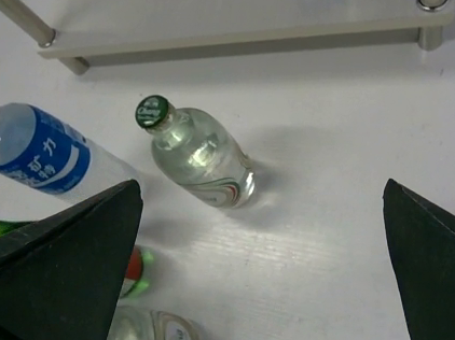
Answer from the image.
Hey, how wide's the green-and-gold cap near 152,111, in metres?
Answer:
0.027 m
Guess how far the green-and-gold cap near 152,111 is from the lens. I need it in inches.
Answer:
12.1 in
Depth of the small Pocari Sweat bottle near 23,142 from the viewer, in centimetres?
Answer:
33.5 cm
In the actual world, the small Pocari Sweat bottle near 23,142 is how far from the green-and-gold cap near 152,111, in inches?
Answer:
4.6 in
